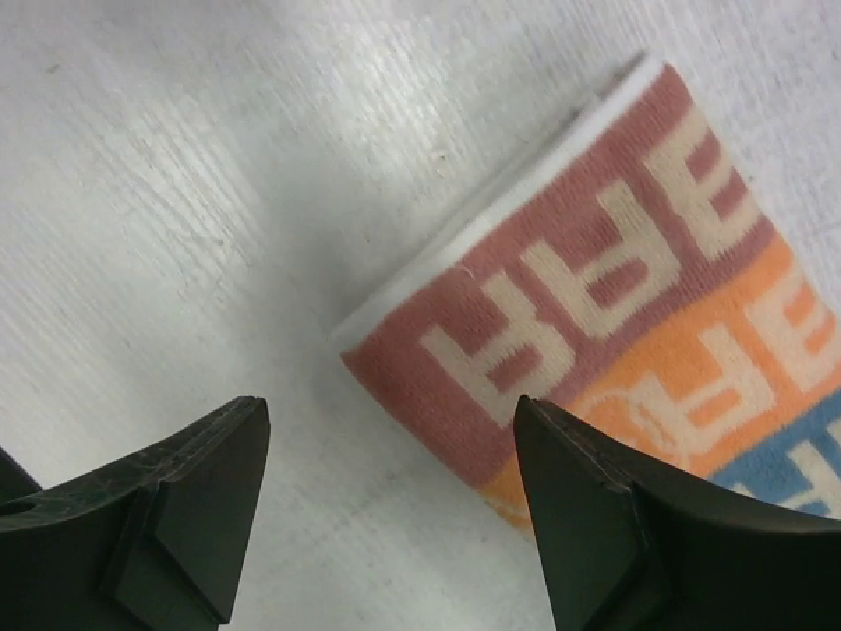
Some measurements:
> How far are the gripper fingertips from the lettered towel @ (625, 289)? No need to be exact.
8 centimeters
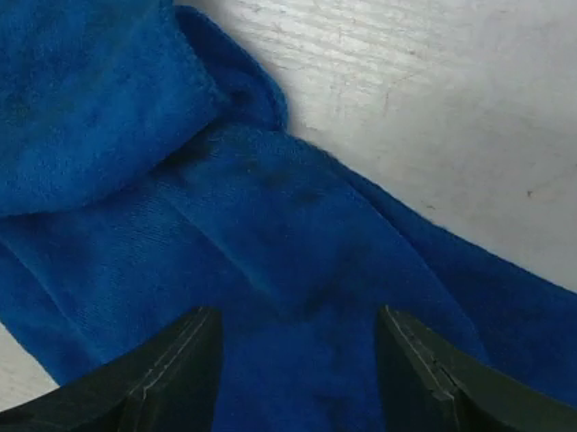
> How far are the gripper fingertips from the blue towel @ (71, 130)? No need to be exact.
10 centimeters
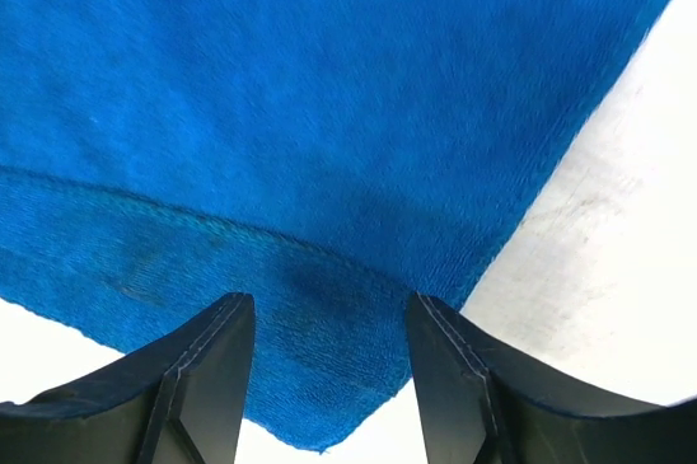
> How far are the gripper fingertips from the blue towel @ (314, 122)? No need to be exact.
5 centimeters
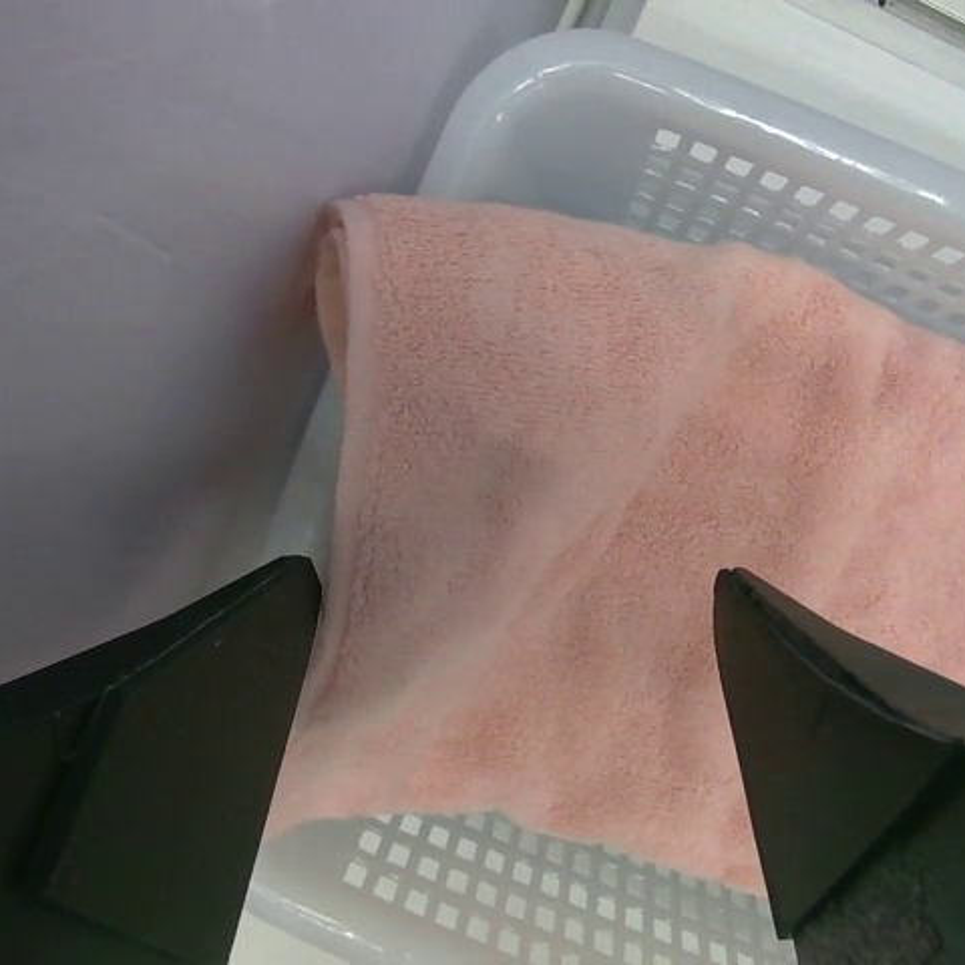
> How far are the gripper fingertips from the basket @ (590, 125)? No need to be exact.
13 centimeters
